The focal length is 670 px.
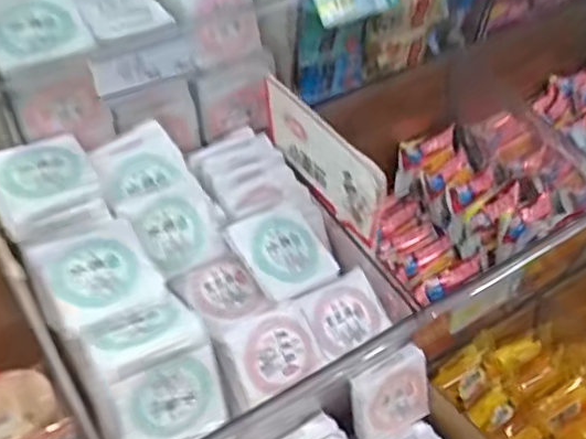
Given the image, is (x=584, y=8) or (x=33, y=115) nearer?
(x=33, y=115)

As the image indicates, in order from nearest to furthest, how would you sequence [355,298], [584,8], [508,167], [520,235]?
[355,298] < [520,235] < [508,167] < [584,8]

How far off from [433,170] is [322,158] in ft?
0.94

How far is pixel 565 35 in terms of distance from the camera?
1.01m

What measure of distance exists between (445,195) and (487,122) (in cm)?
14.5

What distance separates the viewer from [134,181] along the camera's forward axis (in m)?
0.64

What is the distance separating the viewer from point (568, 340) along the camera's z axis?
0.84 meters

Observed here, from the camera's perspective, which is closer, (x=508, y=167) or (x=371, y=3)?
(x=371, y=3)

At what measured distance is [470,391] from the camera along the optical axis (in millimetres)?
745

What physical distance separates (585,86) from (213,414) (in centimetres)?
76.5

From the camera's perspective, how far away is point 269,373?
0.58 m

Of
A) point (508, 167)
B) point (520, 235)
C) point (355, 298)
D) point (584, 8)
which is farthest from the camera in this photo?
point (584, 8)

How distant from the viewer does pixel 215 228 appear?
650mm

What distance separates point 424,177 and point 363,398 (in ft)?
1.17

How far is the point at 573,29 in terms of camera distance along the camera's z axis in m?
1.01

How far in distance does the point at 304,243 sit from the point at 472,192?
30.3 cm

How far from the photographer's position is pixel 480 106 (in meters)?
0.93

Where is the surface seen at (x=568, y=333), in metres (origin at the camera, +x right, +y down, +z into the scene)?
(0.345, 0.143, 0.843)

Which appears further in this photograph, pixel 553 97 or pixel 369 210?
pixel 553 97

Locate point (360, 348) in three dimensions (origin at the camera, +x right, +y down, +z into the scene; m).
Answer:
(0.064, 0.122, 0.637)

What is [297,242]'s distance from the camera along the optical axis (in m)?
0.65

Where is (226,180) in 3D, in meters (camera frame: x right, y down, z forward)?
(-0.068, -0.040, 0.693)

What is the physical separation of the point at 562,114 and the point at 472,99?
15.2 centimetres
